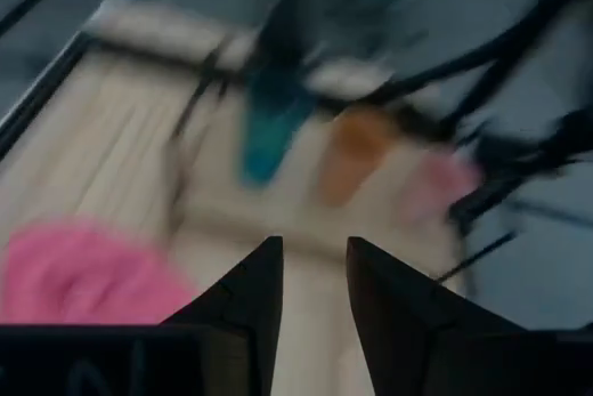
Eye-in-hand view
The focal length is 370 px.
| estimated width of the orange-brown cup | 7 centimeters |
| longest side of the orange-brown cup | 15 centimeters |
